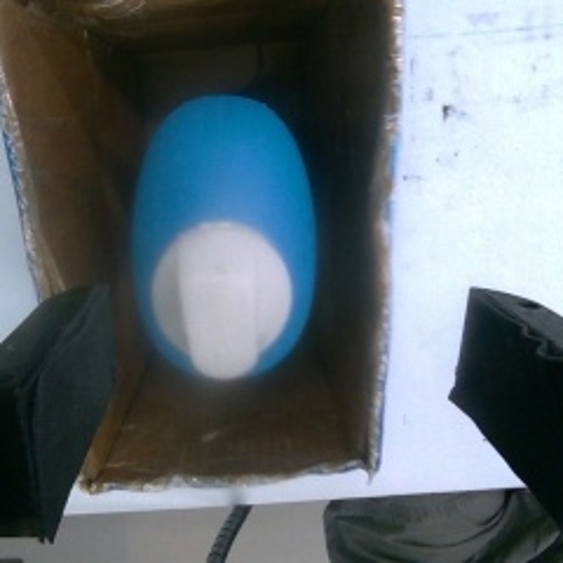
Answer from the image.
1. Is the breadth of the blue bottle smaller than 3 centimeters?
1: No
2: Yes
1
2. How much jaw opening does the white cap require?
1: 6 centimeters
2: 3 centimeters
2
